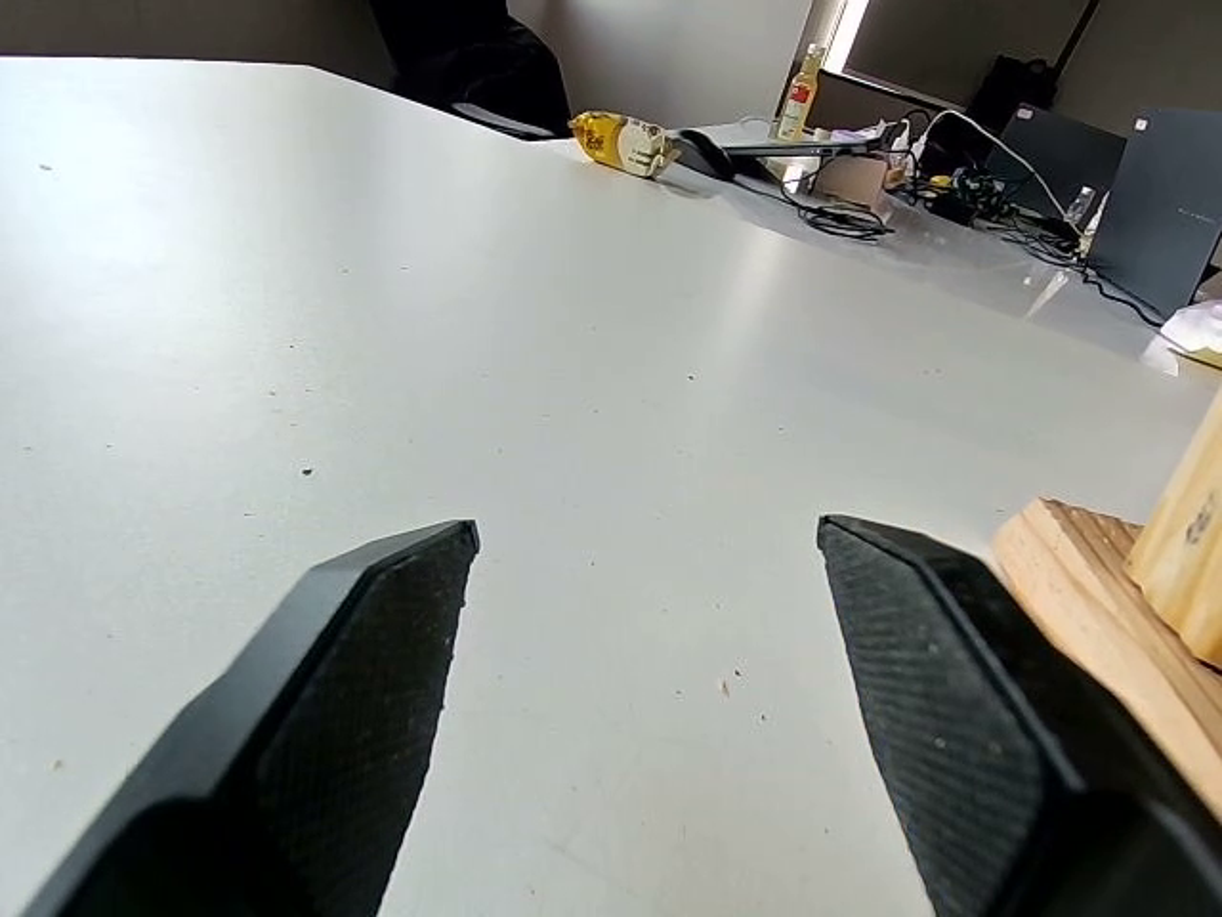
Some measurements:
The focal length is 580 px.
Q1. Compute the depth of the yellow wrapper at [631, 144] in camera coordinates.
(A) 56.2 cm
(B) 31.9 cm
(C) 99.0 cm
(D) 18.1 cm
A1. A

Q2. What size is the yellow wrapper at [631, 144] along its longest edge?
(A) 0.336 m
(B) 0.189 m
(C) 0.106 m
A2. C

